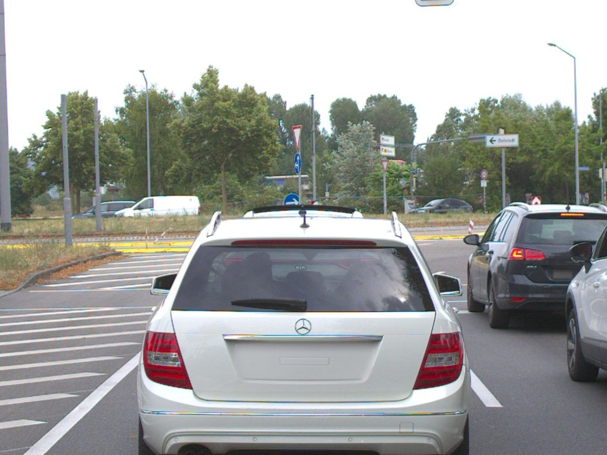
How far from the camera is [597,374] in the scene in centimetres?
1418

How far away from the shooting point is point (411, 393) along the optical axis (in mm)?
8345

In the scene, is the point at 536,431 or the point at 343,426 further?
the point at 536,431

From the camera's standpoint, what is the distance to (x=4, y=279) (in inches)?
1087

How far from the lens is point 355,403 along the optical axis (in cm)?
828

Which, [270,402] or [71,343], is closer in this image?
[270,402]

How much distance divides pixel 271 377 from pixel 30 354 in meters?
8.97

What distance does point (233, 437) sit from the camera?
826 centimetres

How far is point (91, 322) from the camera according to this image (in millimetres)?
20972

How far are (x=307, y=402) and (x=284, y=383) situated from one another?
14 centimetres

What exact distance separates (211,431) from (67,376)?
6.86m

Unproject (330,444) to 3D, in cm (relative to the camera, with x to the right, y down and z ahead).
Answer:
(13, 103, 822)

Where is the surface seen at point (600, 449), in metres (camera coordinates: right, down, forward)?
(1.87, 1.39, 10.77)

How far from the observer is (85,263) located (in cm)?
3267

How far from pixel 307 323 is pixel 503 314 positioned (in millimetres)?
12203

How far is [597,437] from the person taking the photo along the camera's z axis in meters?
11.2

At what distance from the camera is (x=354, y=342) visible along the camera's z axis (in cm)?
829

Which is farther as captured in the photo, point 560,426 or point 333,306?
point 560,426

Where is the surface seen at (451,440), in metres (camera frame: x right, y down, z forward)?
(0.72, 1.02, 8.29)

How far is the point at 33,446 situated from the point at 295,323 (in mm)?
3058

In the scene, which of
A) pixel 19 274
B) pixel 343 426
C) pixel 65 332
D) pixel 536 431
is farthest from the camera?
pixel 19 274

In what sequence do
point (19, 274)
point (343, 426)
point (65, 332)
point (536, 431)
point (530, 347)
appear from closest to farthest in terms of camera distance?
1. point (343, 426)
2. point (536, 431)
3. point (530, 347)
4. point (65, 332)
5. point (19, 274)

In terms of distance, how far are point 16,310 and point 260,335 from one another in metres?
15.0
